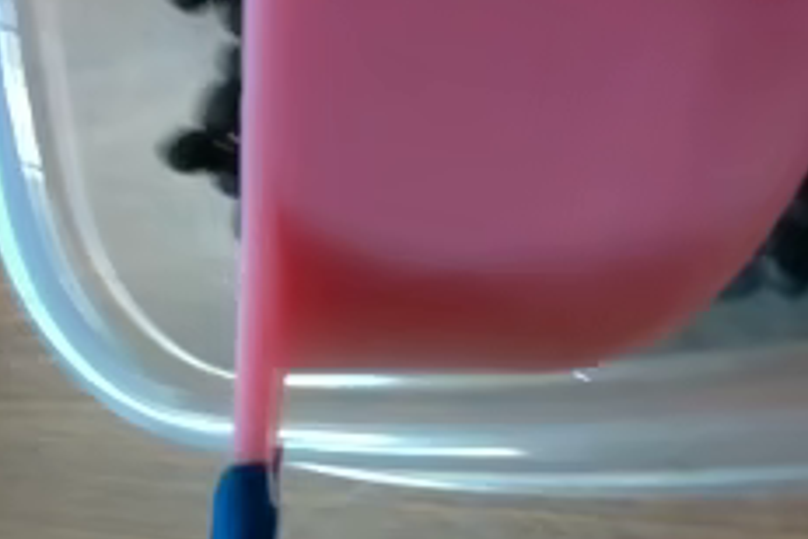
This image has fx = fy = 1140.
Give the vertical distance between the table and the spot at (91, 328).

about 7.3 centimeters

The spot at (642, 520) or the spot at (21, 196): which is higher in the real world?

the spot at (21, 196)

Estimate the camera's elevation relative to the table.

about 17.5 centimeters

